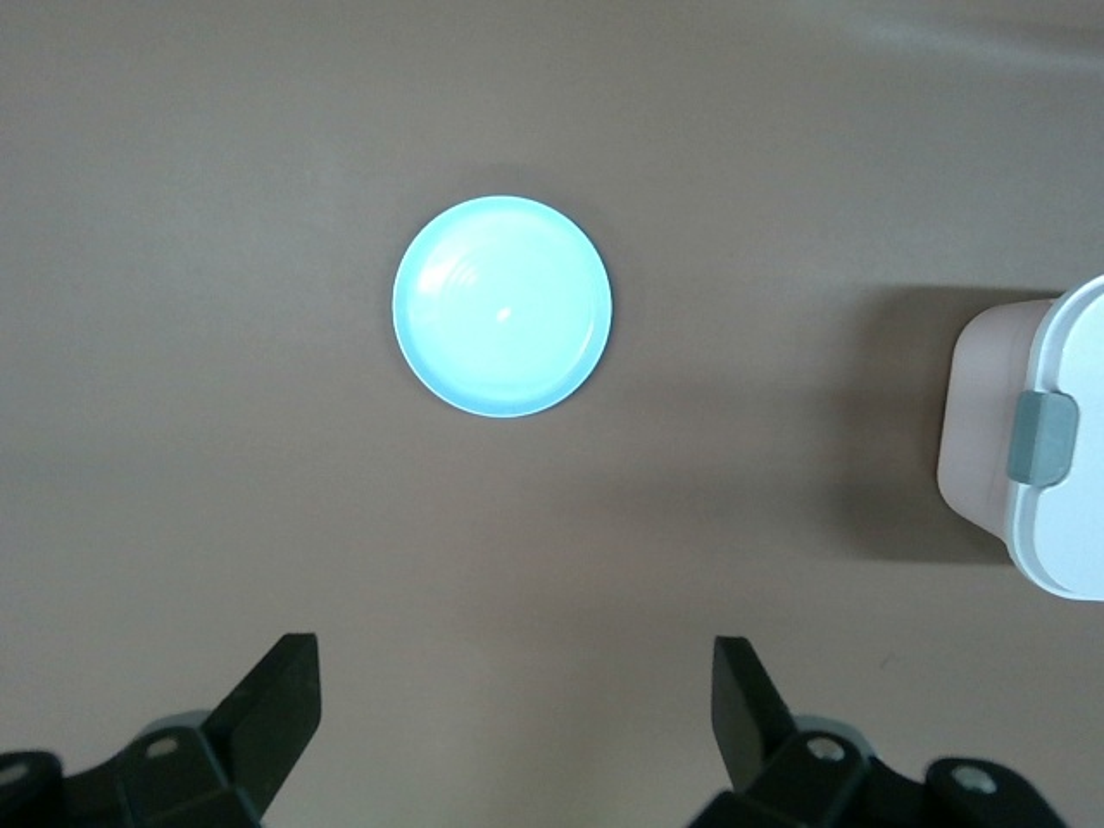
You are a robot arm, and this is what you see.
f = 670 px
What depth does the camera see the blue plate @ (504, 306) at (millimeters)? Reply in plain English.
The blue plate @ (504, 306) appears at a camera distance of 582 mm.
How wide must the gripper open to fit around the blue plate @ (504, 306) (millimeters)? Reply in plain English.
Edge to edge, the blue plate @ (504, 306) spans 187 mm.
